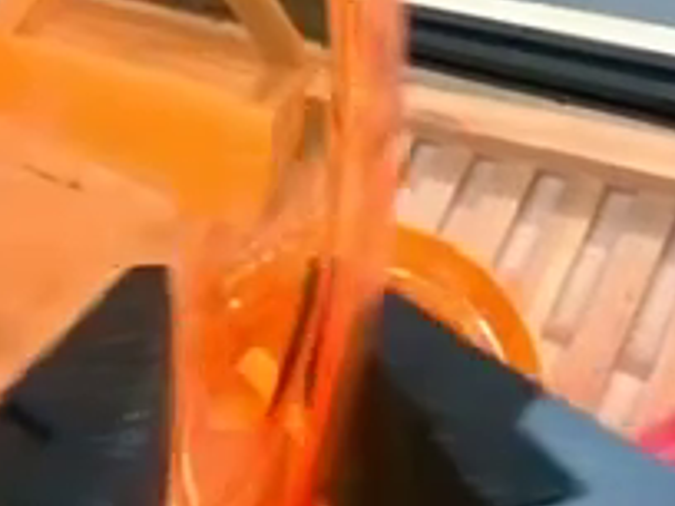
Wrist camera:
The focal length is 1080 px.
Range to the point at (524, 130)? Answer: roughly 16.9 inches
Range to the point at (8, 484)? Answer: roughly 2.4 inches
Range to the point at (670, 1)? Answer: roughly 60.1 inches
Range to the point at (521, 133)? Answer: roughly 16.9 inches
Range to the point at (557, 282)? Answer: roughly 16.2 inches
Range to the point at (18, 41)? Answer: roughly 5.9 inches
